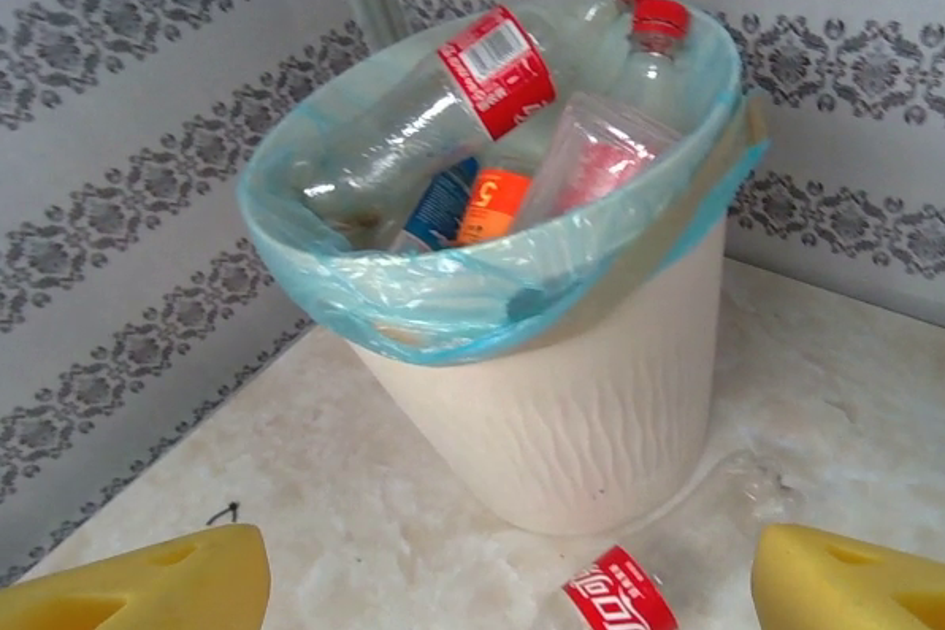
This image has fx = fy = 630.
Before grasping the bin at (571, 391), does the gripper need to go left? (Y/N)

N

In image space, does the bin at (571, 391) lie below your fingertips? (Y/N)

N

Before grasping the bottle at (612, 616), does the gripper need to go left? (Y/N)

N

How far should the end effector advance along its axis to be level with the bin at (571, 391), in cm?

Approximately 20.5cm

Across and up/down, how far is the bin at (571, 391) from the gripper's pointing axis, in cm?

3.3cm right / 10.1cm down

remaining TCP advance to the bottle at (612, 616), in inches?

Approximately 7.3in

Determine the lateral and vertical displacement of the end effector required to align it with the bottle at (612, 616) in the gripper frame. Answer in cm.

6.2cm right / 24.5cm down

